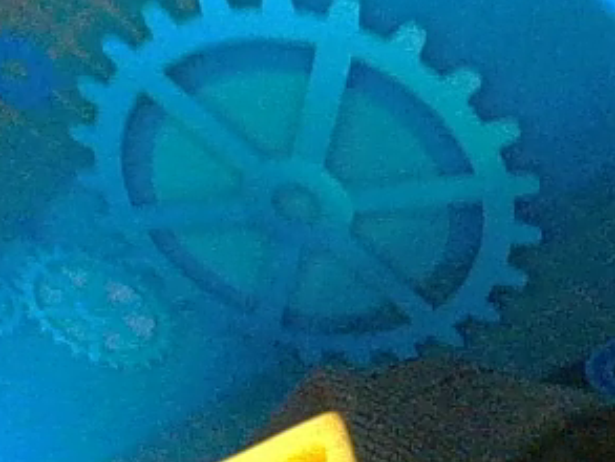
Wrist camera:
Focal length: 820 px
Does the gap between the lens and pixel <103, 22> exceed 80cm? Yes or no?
No
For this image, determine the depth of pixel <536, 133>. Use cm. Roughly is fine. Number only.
42
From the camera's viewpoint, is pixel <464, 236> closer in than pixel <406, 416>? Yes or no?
No
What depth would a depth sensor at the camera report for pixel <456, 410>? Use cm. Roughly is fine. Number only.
9
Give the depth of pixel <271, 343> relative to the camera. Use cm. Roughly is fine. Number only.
59
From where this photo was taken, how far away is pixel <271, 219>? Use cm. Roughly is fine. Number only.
51
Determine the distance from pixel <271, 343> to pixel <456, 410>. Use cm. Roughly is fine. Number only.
51
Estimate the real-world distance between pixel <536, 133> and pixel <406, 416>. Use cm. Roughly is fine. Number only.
36
